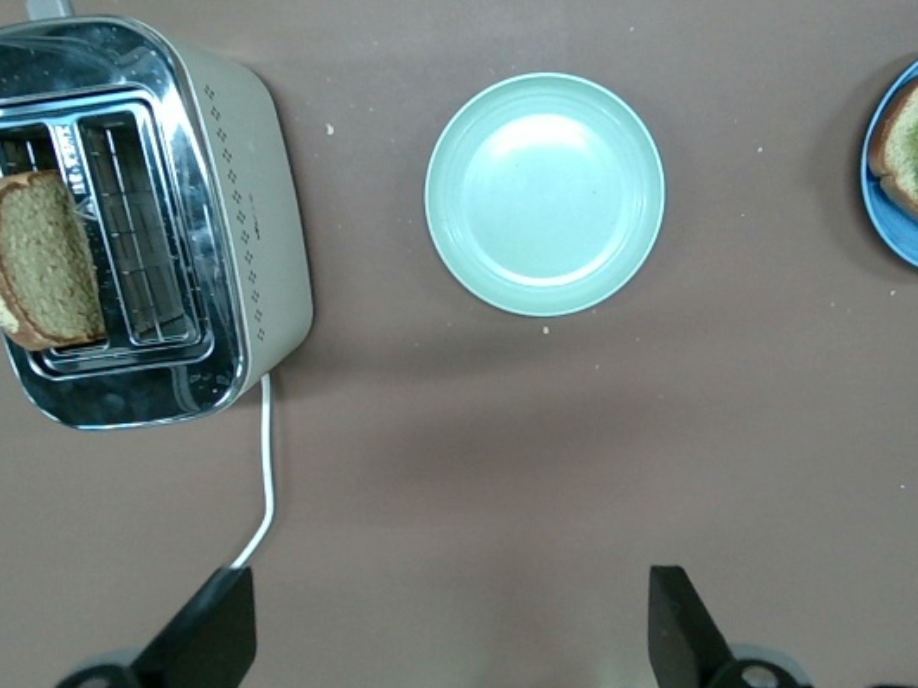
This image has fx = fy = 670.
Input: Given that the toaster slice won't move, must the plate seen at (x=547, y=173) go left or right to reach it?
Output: left
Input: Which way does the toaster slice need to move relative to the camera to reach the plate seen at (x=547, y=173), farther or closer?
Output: farther
